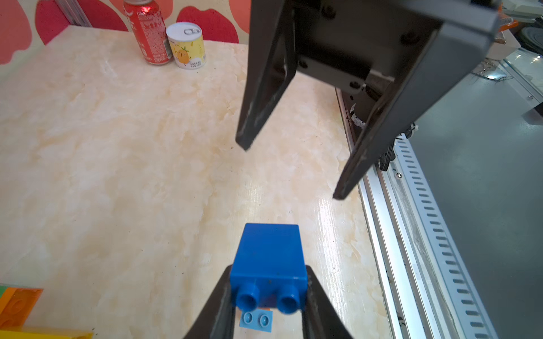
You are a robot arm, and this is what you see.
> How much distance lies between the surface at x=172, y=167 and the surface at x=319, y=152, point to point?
Around 10.4in.
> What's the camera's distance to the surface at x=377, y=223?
Around 11.8in.
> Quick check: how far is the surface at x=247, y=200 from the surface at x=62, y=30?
Around 28.0in.
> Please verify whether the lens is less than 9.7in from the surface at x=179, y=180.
Nope.
